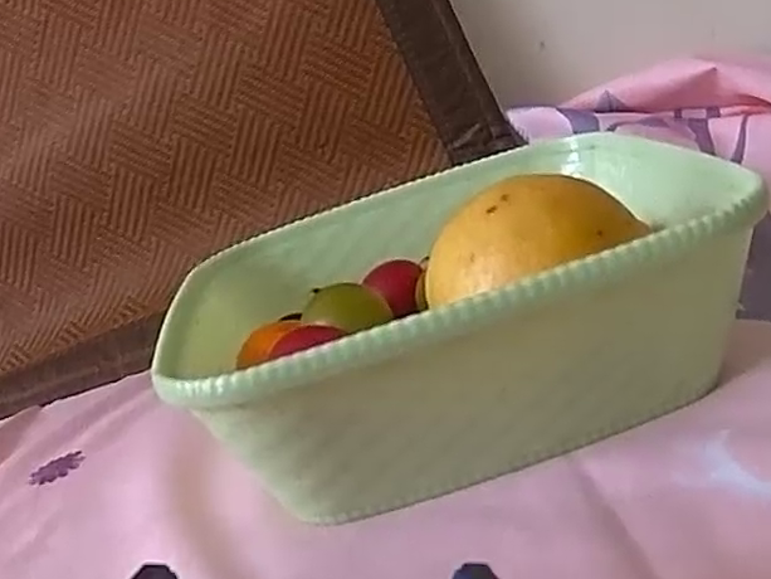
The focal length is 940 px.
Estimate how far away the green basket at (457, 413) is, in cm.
23.4
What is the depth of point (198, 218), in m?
0.532
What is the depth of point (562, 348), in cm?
22.2
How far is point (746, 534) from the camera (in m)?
0.184
